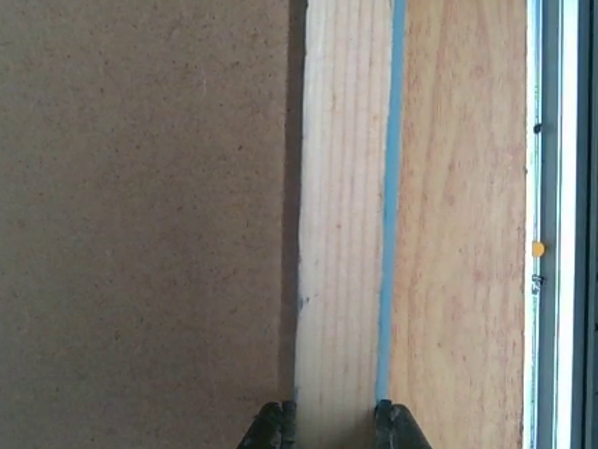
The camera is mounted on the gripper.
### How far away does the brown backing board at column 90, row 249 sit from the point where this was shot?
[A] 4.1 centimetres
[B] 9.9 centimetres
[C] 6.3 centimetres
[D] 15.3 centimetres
D

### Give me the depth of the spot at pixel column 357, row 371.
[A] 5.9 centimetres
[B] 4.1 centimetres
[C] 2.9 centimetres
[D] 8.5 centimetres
D

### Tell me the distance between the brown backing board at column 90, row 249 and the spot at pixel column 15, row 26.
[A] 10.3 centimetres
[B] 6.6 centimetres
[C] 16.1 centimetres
B

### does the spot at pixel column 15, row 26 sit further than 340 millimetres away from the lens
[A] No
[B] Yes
A

